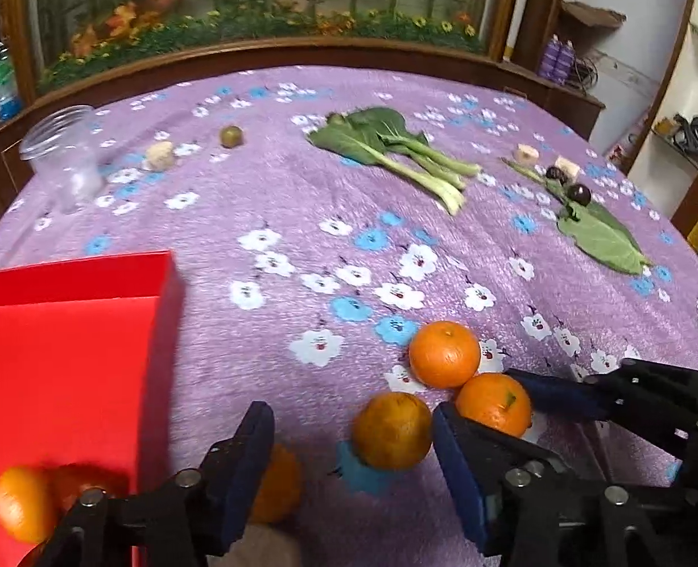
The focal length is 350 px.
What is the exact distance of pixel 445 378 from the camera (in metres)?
0.150

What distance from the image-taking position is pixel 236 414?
5.80 inches

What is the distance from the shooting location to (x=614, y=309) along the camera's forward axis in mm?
217

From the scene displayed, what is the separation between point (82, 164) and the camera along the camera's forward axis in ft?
0.769

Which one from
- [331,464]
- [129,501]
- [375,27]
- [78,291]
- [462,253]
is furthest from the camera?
[375,27]

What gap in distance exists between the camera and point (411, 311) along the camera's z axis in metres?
0.198

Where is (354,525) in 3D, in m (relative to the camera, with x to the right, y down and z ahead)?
(0.002, 0.098, 0.118)

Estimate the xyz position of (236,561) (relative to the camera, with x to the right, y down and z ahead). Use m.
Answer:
(-0.040, 0.094, 0.087)

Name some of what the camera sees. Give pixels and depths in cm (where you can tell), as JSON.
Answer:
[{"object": "duller orange", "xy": [392, 437], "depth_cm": 12.0}, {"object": "clear cup", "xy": [64, 158]}, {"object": "big leaf", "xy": [602, 239], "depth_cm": 26.5}, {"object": "red tray", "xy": [41, 365]}]

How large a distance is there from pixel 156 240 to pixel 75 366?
0.354ft

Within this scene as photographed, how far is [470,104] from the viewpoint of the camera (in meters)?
0.502

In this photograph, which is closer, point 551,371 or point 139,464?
point 139,464

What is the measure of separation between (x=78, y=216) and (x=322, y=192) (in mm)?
222

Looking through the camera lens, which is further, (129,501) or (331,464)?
(331,464)

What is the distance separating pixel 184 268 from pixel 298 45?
109.2 cm

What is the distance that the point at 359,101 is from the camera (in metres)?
0.443

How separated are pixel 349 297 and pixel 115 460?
15.3 centimetres

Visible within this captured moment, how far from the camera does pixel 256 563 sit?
0.087 m
